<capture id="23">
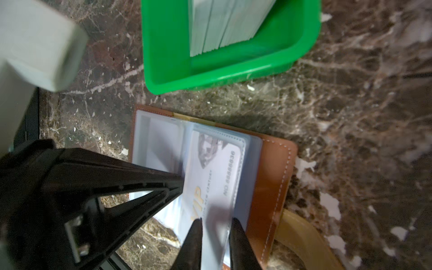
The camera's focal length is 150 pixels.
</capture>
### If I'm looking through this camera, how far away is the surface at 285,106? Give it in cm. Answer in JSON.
{"value_cm": 9.6}

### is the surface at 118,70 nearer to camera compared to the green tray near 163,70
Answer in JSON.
{"value": false}

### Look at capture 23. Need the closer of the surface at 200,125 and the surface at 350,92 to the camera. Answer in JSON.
{"value": "surface at 350,92"}

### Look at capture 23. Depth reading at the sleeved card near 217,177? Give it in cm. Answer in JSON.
{"value_cm": 9.6}

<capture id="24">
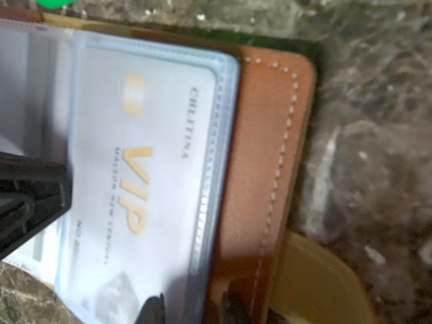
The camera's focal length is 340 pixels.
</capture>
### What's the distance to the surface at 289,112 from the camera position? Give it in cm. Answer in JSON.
{"value_cm": 8.2}

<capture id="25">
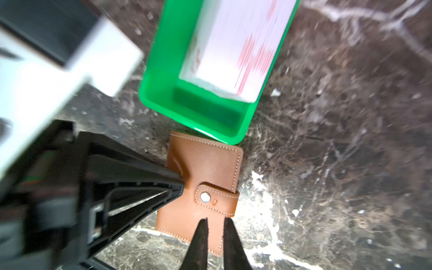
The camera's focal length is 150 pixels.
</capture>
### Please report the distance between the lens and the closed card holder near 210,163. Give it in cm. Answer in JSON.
{"value_cm": 14.6}

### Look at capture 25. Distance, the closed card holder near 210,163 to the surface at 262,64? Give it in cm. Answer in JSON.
{"value_cm": 8.9}

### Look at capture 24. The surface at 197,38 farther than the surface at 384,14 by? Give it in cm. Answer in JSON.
{"value_cm": 2.2}

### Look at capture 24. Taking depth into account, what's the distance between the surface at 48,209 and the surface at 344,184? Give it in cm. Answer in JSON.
{"value_cm": 9.6}

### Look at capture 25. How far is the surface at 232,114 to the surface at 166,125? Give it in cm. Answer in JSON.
{"value_cm": 7.4}

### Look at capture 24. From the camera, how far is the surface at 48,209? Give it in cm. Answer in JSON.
{"value_cm": 11.8}

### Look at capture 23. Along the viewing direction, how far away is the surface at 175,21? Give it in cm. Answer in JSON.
{"value_cm": 11.6}

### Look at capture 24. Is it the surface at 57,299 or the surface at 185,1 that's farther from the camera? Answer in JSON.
{"value": "surface at 57,299"}

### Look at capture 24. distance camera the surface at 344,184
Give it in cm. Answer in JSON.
{"value_cm": 8.4}

